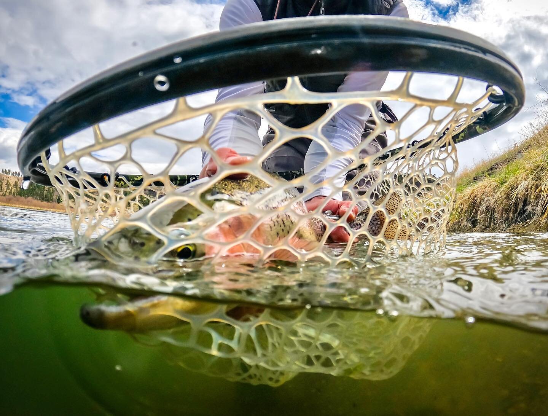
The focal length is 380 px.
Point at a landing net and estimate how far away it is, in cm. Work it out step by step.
Position in the image: (373, 187)
Opposite edges: (64, 204), (456, 164)
Apparent span = sqrt((456 - 64)^2 + (204 - 164)^2) = 394 px
Physical span: about 38.5 cm
Depth = focal length * physical span / apparent span = 380 * 38.5 / 394 = 37.1 cm
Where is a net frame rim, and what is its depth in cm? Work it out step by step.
Position in the image: (255, 50)
Opposite edges: (24, 130), (504, 53)
Apparent span = sqrt((504 - 24)^2 + (130 - 53)^2) = 486 px
Physical span: about 35.5 cm
Depth = focal length * physical span / apparent span = 380 * 35.5 / 486 = 27.8 cm
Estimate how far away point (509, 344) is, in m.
0.354
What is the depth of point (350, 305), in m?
0.346
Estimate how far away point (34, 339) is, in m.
0.397
